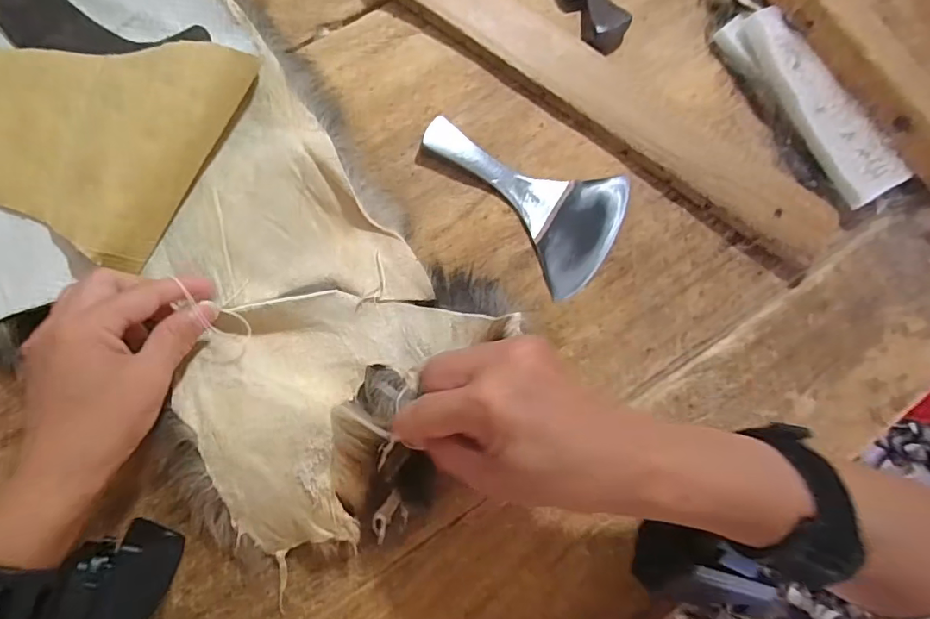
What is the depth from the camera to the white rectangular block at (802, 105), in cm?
34.8
